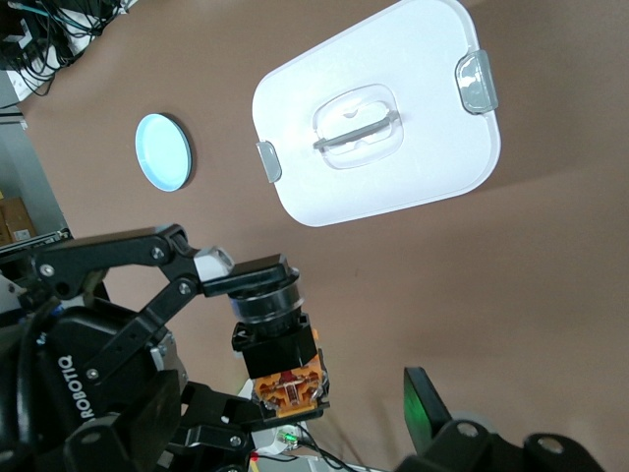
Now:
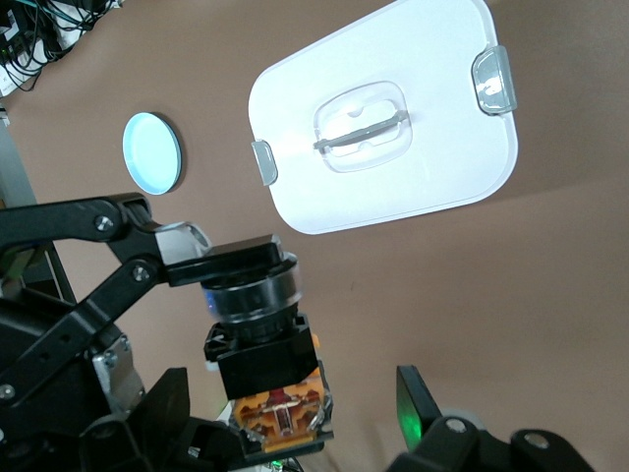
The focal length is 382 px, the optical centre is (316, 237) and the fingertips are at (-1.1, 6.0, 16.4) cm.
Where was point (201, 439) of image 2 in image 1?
[230, 409]
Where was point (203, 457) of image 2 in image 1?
[233, 422]
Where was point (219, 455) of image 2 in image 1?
[244, 421]
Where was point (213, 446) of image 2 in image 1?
[240, 414]
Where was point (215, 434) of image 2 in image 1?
[241, 405]
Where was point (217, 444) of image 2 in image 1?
[243, 413]
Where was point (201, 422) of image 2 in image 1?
[229, 397]
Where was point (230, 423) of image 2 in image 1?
[252, 396]
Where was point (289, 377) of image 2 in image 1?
[295, 362]
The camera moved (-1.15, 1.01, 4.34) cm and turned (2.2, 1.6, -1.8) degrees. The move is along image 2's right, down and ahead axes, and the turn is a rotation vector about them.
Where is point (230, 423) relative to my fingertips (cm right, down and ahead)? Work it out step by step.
Match in image 1: (252, 396)
Lens distortion: too large to triangulate
Estimated depth ≈ 14.4 cm
Right of the camera = (x - centre x) × depth / focal length = (230 - 316) × 14.4 / 382 = -3.2 cm
Down from the camera = (y - centre y) × depth / focal length = (423 - 237) × 14.4 / 382 = 7.0 cm
Offset = (right, down, depth) - fingertips = (-3.2, 7.0, 14.4) - (-1.1, 6.0, 16.4) = (-2.1, 1.0, -2.0) cm
Between the fingers? maybe
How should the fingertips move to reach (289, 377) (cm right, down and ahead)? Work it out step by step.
Match in image 1: (295, 362)
Lens distortion: small
Without the rotation = (295, 362) rotated by (-2.2, -1.6, 1.8) degrees = (280, 378)
Parallax in x = 280 - 289 = -9 px, too small to triangulate
Estimated depth ≈ 13.0 cm
Right of the camera = (x - centre x) × depth / focal length = (289 - 316) × 13.0 / 382 = -0.9 cm
Down from the camera = (y - centre y) × depth / focal length = (377 - 237) × 13.0 / 382 = 4.8 cm
Offset = (right, down, depth) - fingertips = (-0.9, 4.8, 13.0) - (-1.1, 6.0, 16.4) = (0.2, -1.2, -3.4) cm
Between the fingers? maybe
